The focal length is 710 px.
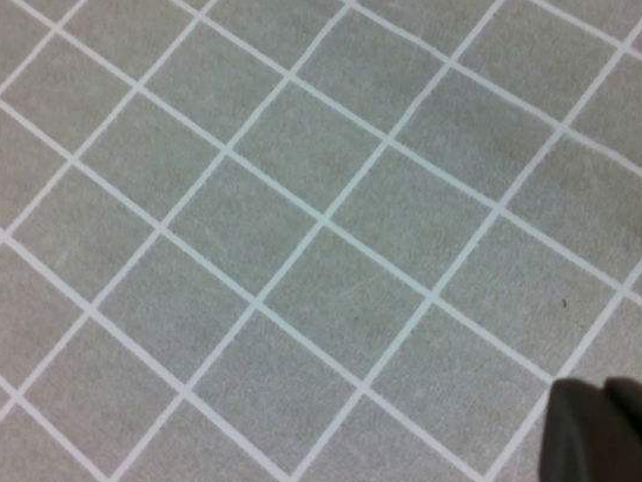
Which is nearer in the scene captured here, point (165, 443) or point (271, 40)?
point (165, 443)

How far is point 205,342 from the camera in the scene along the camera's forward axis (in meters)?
0.253

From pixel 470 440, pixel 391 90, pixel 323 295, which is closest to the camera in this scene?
pixel 470 440

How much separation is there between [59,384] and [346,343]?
0.341 ft

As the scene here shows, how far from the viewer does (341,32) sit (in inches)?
11.14

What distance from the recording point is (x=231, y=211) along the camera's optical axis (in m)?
0.266

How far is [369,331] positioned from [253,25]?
134mm

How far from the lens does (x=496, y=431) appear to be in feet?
0.757

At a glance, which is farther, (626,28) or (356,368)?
(626,28)

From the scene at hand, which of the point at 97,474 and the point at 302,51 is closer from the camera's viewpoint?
the point at 97,474

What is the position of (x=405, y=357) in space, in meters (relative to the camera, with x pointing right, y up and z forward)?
(0.029, -0.039, 0.242)

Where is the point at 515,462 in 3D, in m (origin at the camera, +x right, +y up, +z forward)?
(0.061, -0.070, 0.227)

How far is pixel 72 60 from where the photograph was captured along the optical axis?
0.296m

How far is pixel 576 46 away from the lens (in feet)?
0.877

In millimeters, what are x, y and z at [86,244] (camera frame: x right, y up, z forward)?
(-89, -1, 270)

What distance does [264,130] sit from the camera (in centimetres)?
27.4

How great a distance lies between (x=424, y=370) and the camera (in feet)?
0.785

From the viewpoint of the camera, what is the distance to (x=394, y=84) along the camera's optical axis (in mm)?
273

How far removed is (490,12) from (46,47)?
18.1cm

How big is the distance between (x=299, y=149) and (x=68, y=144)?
9.3 cm

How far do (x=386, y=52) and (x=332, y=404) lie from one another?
135 mm

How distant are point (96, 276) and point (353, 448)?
0.373 feet

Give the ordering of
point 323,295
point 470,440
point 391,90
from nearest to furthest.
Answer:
1. point 470,440
2. point 323,295
3. point 391,90
